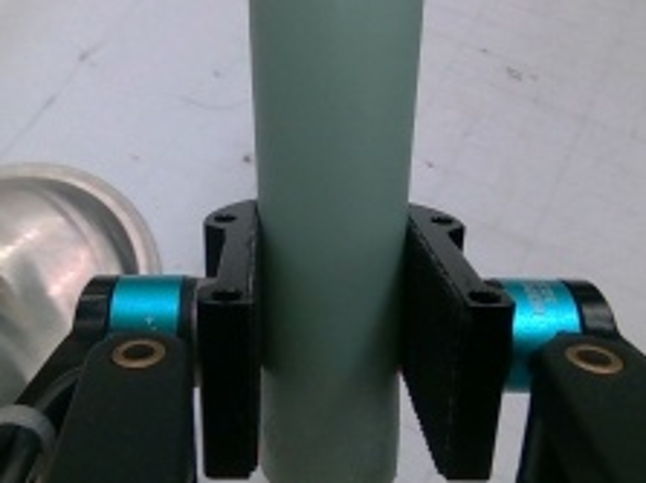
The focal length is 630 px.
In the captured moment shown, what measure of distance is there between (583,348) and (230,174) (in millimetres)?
248

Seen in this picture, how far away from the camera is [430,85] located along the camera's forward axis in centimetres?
33.1

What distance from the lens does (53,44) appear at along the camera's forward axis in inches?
13.56

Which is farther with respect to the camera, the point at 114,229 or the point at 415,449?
the point at 114,229

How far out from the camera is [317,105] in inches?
3.31

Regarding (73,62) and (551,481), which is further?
(73,62)

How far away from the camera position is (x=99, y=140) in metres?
0.315

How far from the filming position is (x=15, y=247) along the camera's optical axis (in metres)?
0.284

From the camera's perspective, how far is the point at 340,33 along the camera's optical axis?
81mm

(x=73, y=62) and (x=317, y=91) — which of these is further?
(x=73, y=62)

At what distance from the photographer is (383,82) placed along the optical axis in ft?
0.278

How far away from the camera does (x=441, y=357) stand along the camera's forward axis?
0.274 ft

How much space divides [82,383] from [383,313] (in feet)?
0.161

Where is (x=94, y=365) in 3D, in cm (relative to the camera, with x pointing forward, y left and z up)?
(6.5, 2.4, -1.3)

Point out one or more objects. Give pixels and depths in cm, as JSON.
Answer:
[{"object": "whisk", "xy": [334, 169], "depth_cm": 8.7}]

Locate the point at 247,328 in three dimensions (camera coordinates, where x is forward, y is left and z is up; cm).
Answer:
(7.6, 0.9, -1.1)

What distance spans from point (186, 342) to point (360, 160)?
0.035 metres

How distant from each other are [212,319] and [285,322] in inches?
0.87
